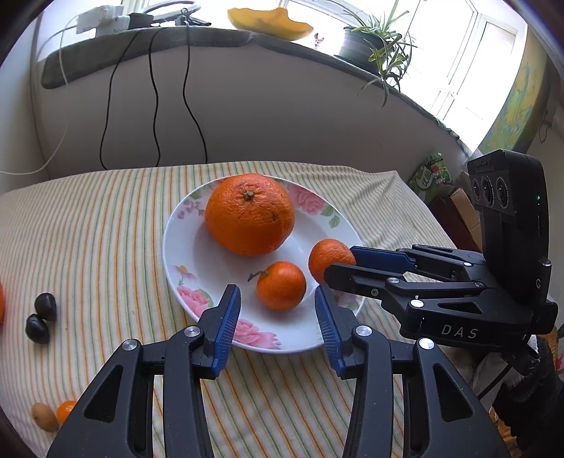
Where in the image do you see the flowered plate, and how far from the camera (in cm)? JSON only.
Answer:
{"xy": [183, 247], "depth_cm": 16.0}

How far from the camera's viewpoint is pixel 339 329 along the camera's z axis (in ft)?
0.26

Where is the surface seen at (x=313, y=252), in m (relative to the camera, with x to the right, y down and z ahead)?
(0.027, 0.014, 0.161)

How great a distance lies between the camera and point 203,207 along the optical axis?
0.19m

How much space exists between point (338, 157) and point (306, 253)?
1.445 feet

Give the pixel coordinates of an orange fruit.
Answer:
[1, 303]

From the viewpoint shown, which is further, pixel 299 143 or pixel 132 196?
pixel 299 143

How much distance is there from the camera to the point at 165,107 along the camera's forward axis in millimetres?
306

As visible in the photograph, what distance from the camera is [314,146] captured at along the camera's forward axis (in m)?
0.51

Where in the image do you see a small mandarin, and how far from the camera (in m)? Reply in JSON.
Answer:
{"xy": [281, 285], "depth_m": 0.149}

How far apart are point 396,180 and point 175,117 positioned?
46.5 cm

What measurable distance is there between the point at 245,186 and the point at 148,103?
0.31 meters

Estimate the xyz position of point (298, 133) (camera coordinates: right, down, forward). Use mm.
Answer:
(49, -235, 468)

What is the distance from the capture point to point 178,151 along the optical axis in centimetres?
39.6

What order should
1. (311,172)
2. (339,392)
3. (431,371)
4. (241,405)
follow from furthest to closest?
(311,172)
(339,392)
(241,405)
(431,371)

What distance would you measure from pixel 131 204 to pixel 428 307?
0.27 meters

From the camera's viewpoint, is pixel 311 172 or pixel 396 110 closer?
pixel 311 172

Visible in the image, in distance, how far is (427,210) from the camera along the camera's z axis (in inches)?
14.57

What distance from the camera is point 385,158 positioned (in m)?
0.62

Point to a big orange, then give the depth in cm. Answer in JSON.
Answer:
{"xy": [249, 213], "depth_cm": 15.5}

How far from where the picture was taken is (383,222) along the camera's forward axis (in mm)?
303
